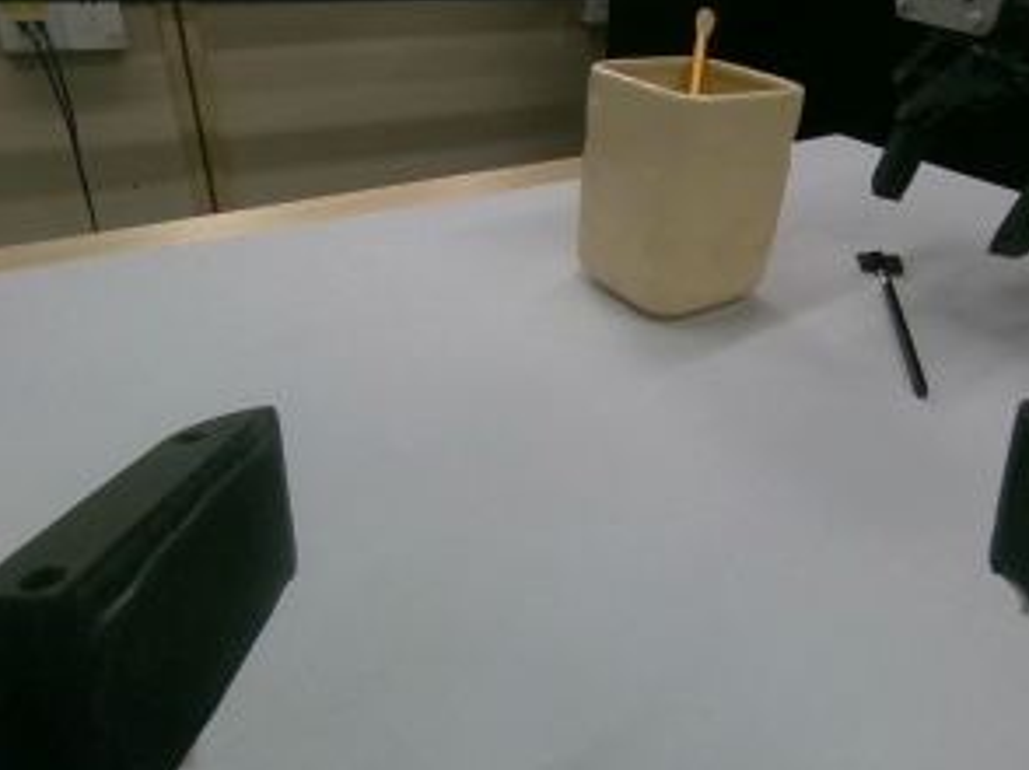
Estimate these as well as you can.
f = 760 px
- 4 cm of clearance, enough for the cream square cup?
A: Yes
B: No
- B
- Depth to the cream square cup, please.
A: 32.9 cm
B: 22.5 cm
- A
